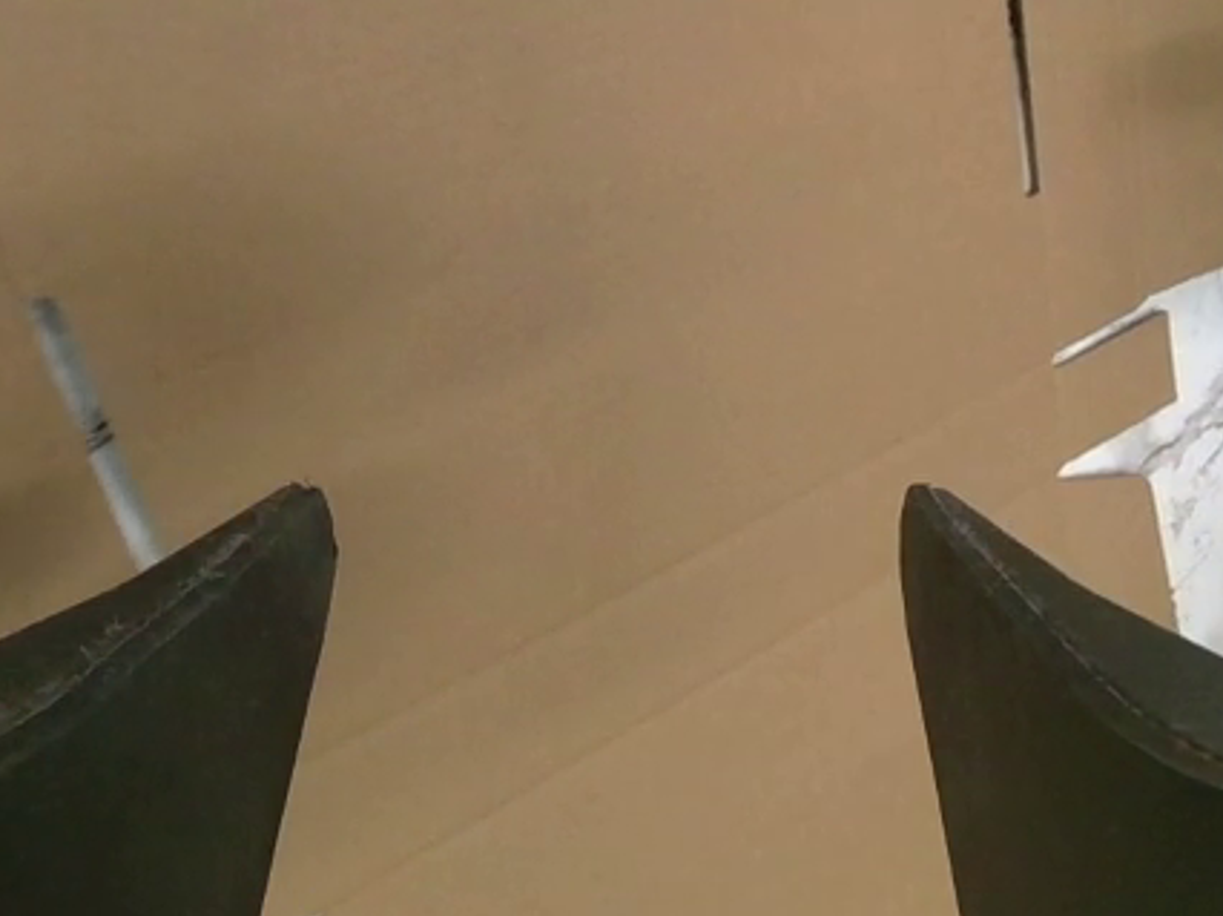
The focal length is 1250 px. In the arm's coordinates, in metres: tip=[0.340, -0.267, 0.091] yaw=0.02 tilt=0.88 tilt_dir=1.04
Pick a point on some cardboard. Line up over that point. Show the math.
Cardboard: at (460, 81)
Going straight down, the gripper lands at: (392, 409)
Offset right in the picture ≈ 0.013 m
Offset up in the picture ≈ 0.055 m
Picture right, in the arm's axes = (cos(yaw), sin(yaw)) = (cos(0.02), sin(0.02)) = (1.000, 0.020)
Picture up, in the arm's axes = (-sin(yaw), cos(yaw)) = (-0.020, 1.000)
Move = offset right × picture right + offset up × picture up = 0.013 × (1.000, 0.020) + 0.055 × (-0.020, 1.000) = (0.012, 0.055) m
Target = tip + move = (0.340, -0.267) + (0.012, 0.055) = (0.352, -0.212) m
Distance to move = √(0.012² + 0.055²) = 0.056 m
Already lined up (within 0.02 m)? 0.056 ≥ 0.02, so no
